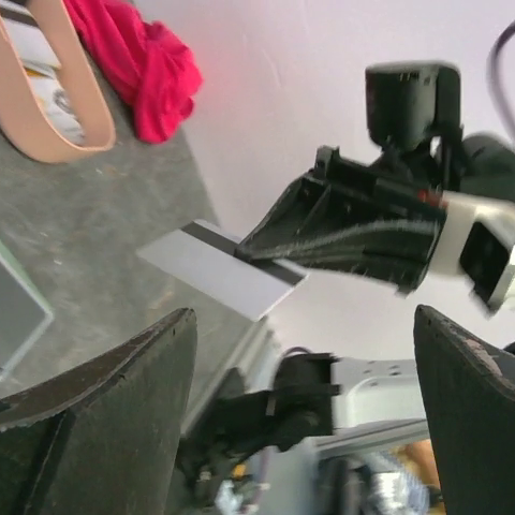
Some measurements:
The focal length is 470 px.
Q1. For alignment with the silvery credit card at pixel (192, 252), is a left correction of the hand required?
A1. Yes

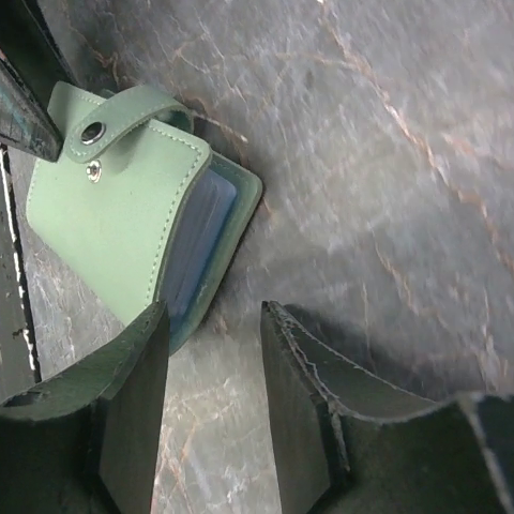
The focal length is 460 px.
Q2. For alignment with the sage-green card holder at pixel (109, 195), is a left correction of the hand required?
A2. Yes

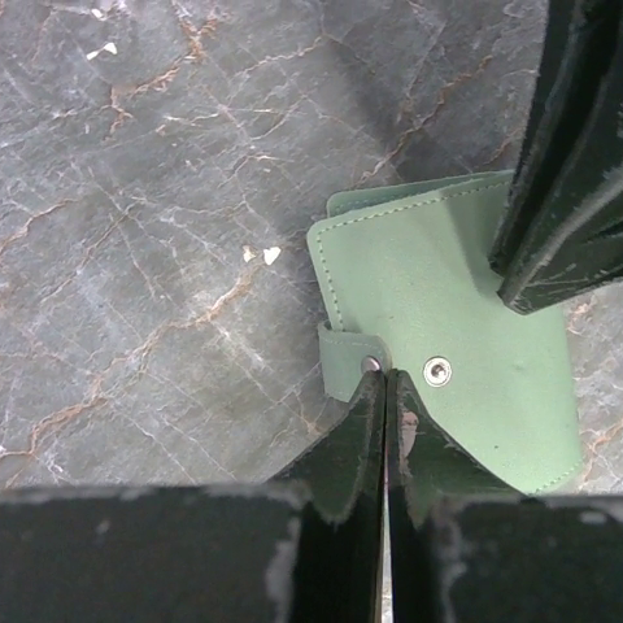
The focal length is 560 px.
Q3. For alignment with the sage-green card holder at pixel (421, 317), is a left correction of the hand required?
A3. No

